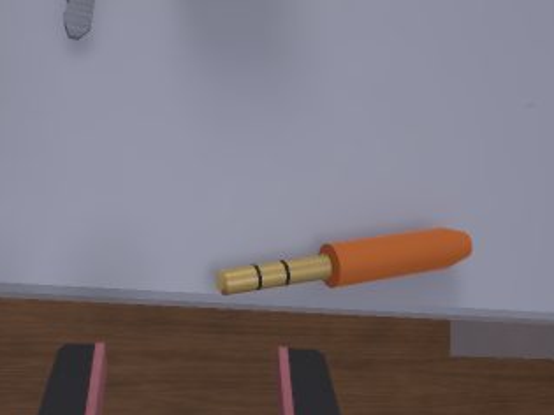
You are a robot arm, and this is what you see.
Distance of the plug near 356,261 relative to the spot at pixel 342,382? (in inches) 30.6 in
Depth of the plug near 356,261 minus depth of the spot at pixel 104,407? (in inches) -24.9 in
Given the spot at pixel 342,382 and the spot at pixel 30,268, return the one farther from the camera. the spot at pixel 342,382
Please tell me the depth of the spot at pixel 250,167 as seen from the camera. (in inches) 8.2 in
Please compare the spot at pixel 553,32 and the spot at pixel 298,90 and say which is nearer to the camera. the spot at pixel 298,90
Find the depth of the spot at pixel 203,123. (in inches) 8.0 in
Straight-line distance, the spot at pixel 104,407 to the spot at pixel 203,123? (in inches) 27.3 in
